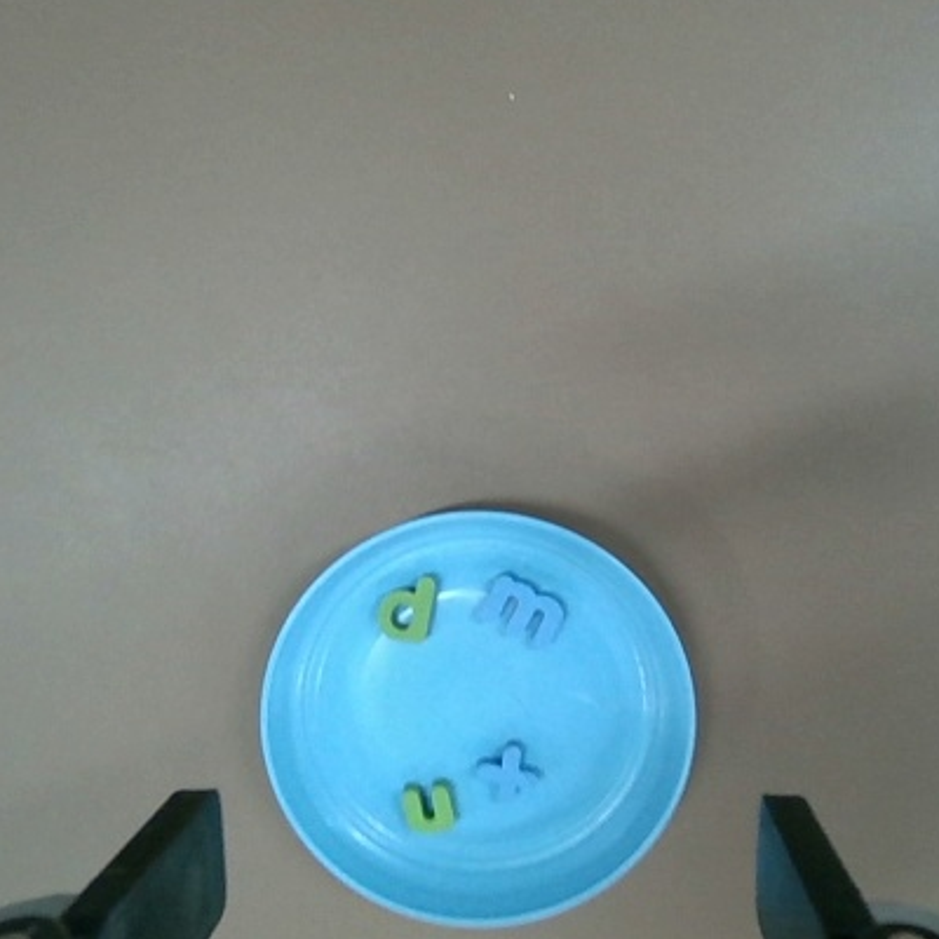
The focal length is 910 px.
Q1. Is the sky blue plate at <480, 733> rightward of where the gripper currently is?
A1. no

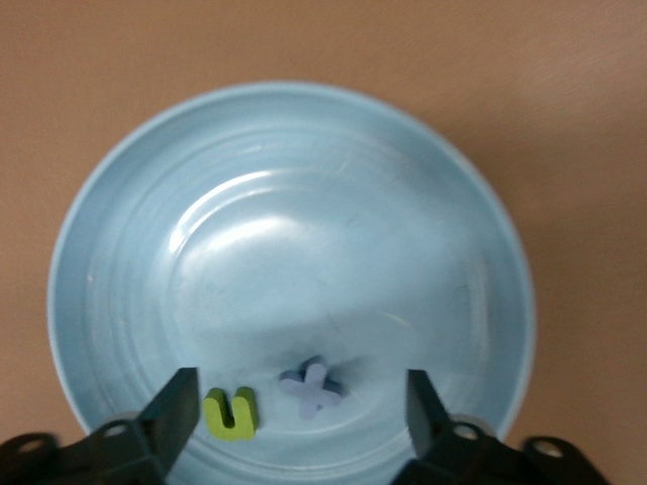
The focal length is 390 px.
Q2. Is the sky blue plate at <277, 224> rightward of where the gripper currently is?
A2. no

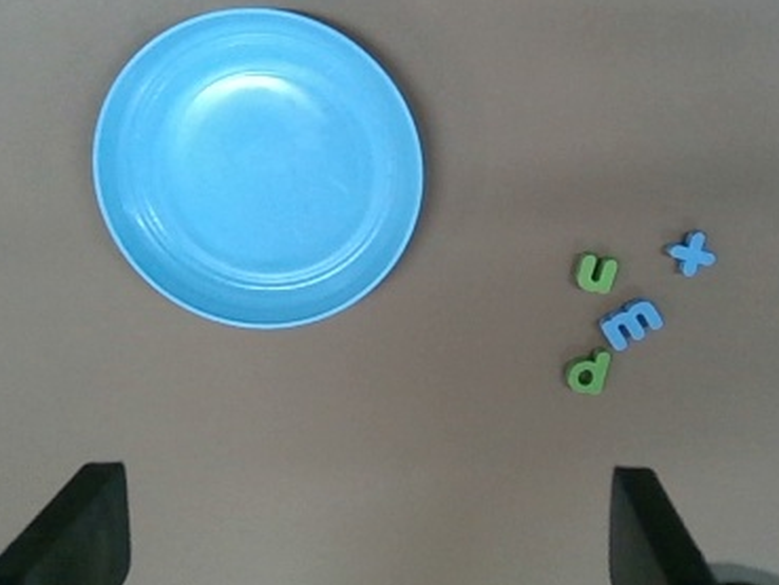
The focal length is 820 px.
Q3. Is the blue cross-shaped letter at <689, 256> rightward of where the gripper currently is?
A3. yes

